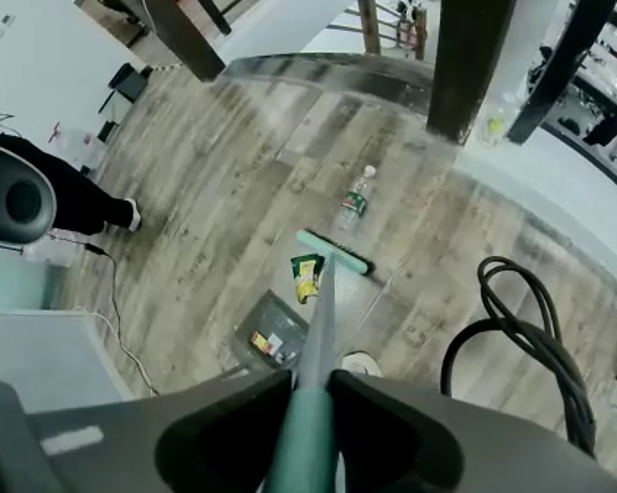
Could you estimate how far pixel x=348, y=122 is from the camera? (in cm) A rough figure will do. Answer in a sentence.
Answer:
The z-distance from the camera to pixel x=348, y=122 is 85 centimetres.
Looking at this photo, what's the depth of pixel x=320, y=236? (in cm) A rough figure will do. Answer in a sentence.
Answer:
The z-distance from the camera to pixel x=320, y=236 is 78 centimetres.
What distance is pixel x=252, y=76 from the camera at? (in cm) A rough figure will do. Answer in a sentence.
Answer:
In this image, the depth of pixel x=252, y=76 is roughly 113 centimetres.
Distance of pixel x=348, y=81 from the lens? (in cm) A rough figure will do. Answer in a sentence.
Answer:
The camera's distance to pixel x=348, y=81 comes out to 90 centimetres.
